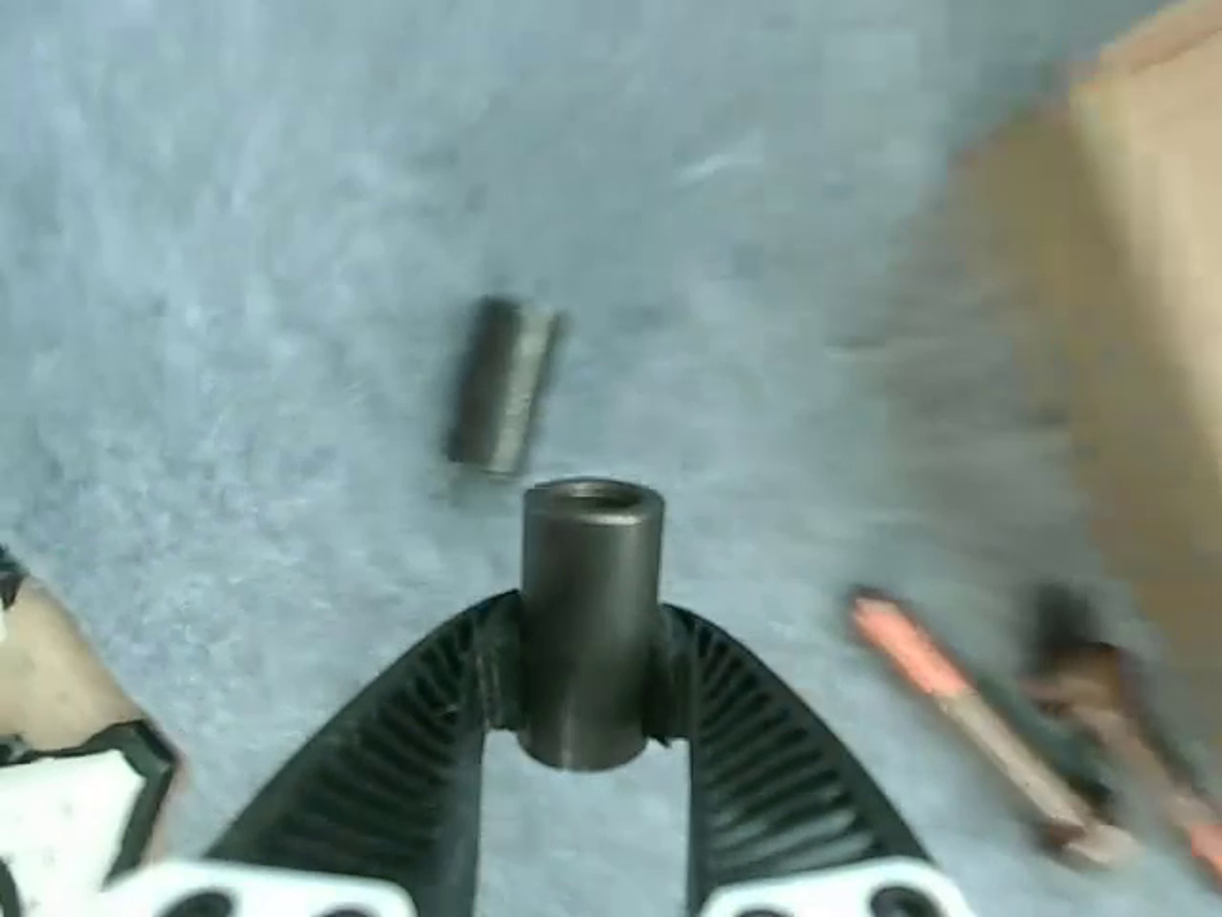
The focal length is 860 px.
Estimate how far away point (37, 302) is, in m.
0.183
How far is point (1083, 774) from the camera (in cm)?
18.7
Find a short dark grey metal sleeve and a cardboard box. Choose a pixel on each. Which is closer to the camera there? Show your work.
Short dark grey metal sleeve: pixel (592, 533), depth ≈ 10.5 cm
Cardboard box: pixel (1100, 190), depth ≈ 13.2 cm
Compare the depths: 10.5 < 13.2
Answer: short dark grey metal sleeve
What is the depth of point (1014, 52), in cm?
17.5
